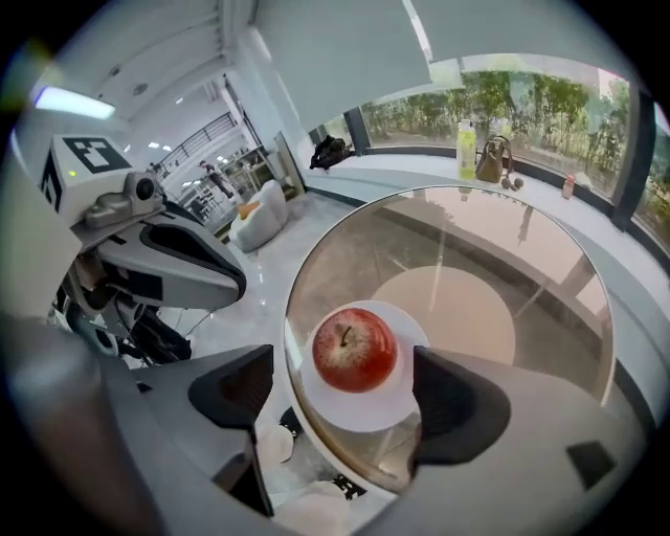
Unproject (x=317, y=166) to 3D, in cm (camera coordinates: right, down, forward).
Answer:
(-19.2, -105.7, 145.2)

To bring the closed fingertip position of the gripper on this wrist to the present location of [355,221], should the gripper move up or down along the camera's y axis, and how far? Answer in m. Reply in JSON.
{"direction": "up", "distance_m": 0.195}

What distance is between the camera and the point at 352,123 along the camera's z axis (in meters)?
1.092

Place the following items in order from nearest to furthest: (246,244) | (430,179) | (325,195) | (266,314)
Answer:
(430,179), (266,314), (246,244), (325,195)

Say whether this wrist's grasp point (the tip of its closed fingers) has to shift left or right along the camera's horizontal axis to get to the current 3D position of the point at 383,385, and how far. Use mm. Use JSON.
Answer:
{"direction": "right", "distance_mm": 58}

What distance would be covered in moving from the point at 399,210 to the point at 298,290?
1.200ft

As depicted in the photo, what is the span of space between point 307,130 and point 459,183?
205.4cm

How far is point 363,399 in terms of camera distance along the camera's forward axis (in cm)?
14.0

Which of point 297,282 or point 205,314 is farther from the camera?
point 205,314

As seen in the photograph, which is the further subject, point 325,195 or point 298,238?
point 325,195

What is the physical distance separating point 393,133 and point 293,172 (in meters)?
1.864

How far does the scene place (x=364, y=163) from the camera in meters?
1.060

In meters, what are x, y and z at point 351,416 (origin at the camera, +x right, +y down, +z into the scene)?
(0.016, 0.157, 0.132)

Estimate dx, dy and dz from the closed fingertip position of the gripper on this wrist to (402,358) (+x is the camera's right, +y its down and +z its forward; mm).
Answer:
(82, 48, 51)

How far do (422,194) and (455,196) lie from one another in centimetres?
9.7

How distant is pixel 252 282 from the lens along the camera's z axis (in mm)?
1345

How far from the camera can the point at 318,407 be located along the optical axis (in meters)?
0.148

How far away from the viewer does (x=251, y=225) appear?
1.553 metres

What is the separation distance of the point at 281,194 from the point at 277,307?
1426mm

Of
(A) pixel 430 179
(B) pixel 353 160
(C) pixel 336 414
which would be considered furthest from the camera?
(B) pixel 353 160

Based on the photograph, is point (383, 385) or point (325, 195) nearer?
point (383, 385)

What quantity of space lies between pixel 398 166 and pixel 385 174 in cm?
9.3

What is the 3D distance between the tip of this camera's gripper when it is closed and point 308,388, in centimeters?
11.4

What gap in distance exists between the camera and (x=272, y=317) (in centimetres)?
100.0

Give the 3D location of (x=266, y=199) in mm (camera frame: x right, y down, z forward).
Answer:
(-797, -800, 1625)

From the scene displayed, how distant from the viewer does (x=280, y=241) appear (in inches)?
64.75

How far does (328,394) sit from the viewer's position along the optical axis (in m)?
0.155
